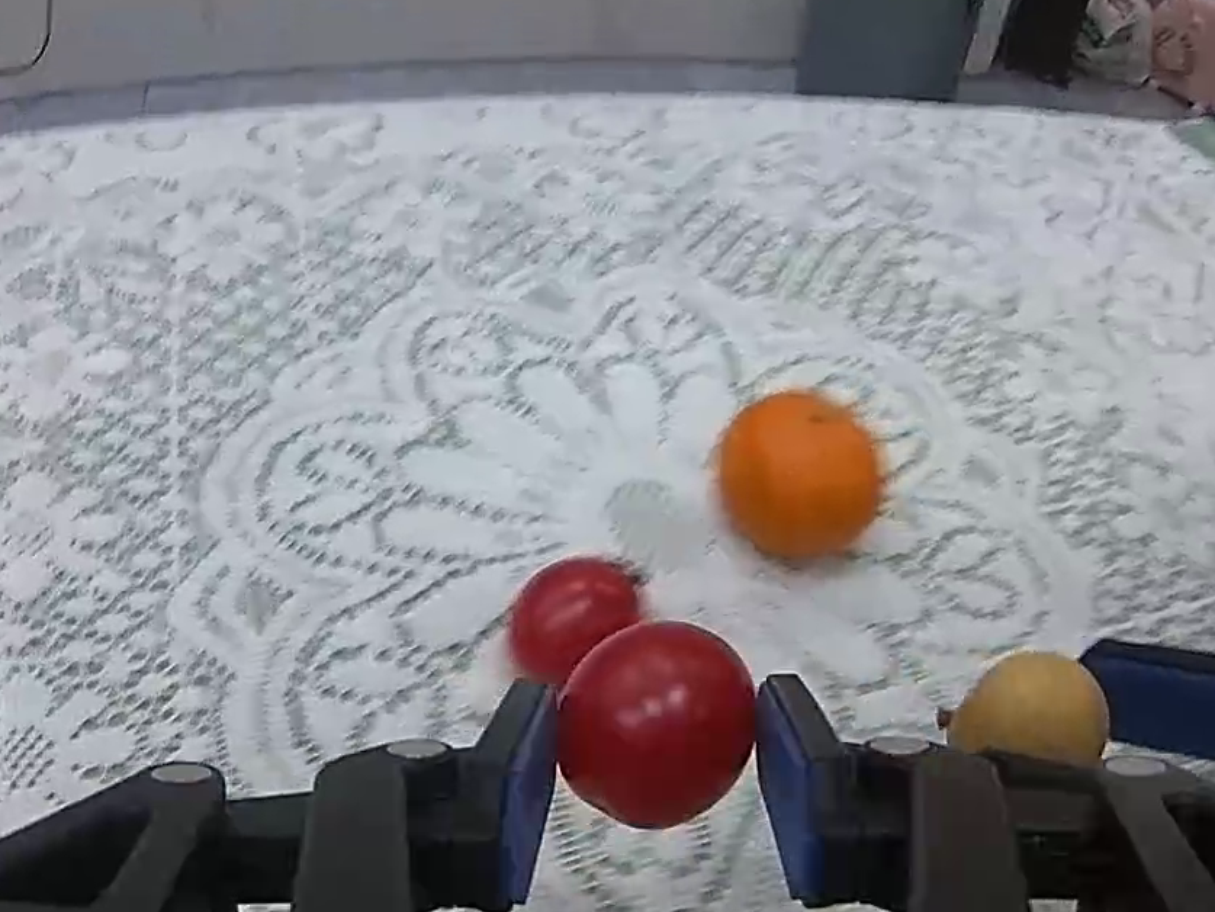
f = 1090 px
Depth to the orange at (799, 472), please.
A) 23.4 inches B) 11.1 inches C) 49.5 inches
B) 11.1 inches
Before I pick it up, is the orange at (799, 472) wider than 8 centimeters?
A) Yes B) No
B) No
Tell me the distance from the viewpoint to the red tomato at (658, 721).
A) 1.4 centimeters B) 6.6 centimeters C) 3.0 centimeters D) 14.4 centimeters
D) 14.4 centimeters
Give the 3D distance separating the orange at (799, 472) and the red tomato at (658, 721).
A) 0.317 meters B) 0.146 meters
B) 0.146 meters
